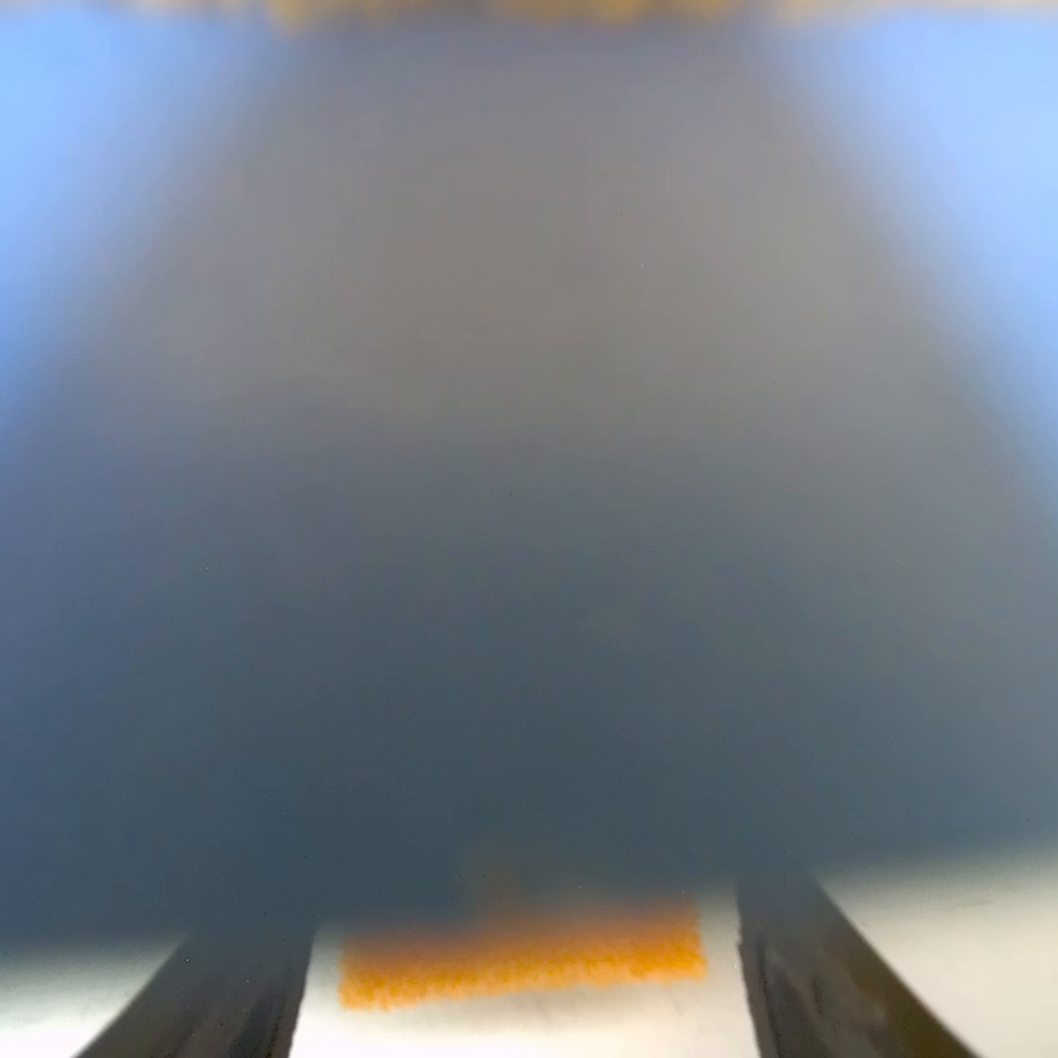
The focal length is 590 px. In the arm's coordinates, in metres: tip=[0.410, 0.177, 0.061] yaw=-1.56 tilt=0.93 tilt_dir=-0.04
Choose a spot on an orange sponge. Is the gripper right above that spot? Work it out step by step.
Orange sponge: at (520, 963)
Going straight down, the gripper lands at: (516, 854)
Offset right in the image ~ 0.002 m
Offset up in the image ~ -0.020 m
Image right, in the arm's axes = (cos(yaw), sin(yaw)) = (cos(-1.56), sin(-1.56)) = (0.011, -1.000)
Image up, in the arm's axes = (-sin(yaw), cos(yaw)) = (1.000, 0.011)
Move = offset right * image right + offset up * image up = 0.002 * (0.011, -1.000) + (-0.020) * (1.000, 0.011) = (-0.020, -0.002) m
New position = tip + move = (0.410, 0.177) + (-0.020, -0.002) = (0.390, 0.175) m
Distance to move = sqrt((-0.020)**2 + (-0.002)**2) = 0.02010 m
Lined up (within 0.02 m)? 0.02010 >= 0.02, so no
